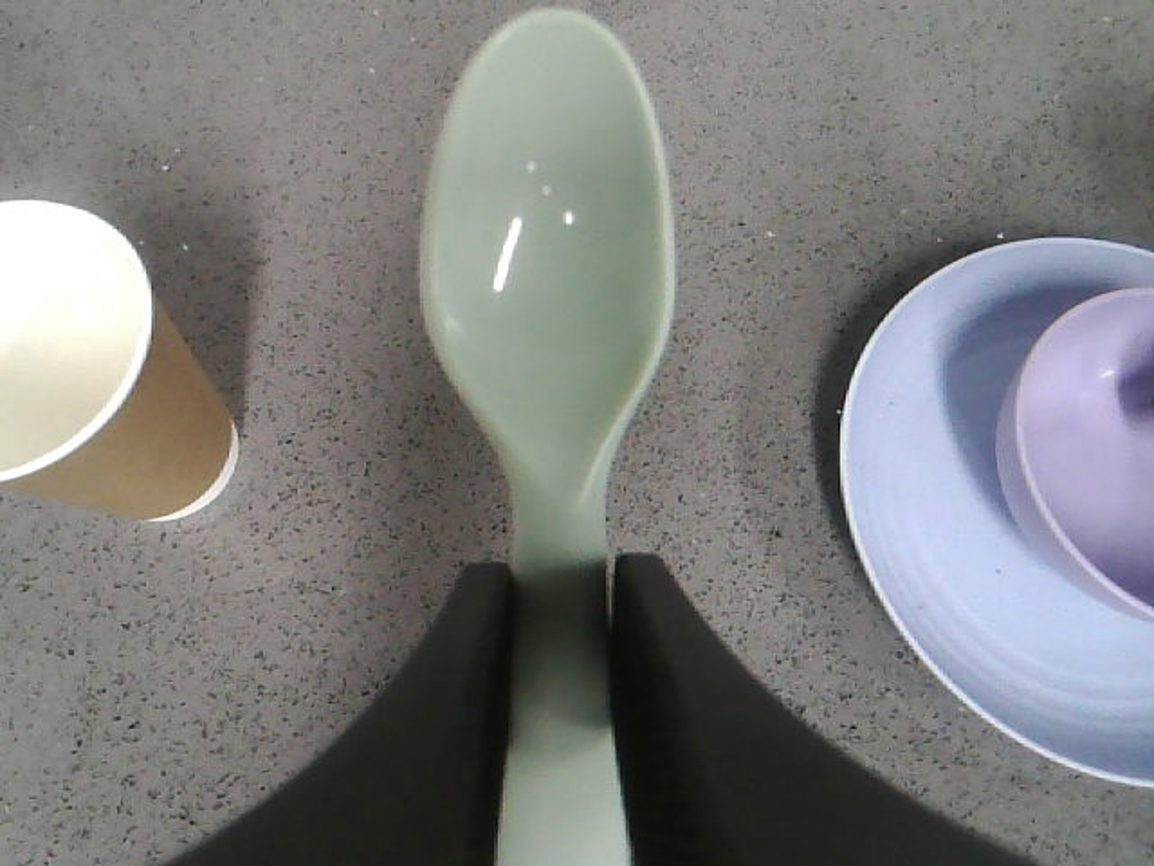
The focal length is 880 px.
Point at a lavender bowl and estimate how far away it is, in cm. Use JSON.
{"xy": [1075, 423], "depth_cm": 38.8}
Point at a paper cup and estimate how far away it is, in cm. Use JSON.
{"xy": [114, 419], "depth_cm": 25.8}
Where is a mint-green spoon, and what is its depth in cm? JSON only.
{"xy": [547, 239], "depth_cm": 13.3}
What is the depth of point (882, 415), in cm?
37.9
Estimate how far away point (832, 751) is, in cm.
7.4
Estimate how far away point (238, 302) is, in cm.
40.8
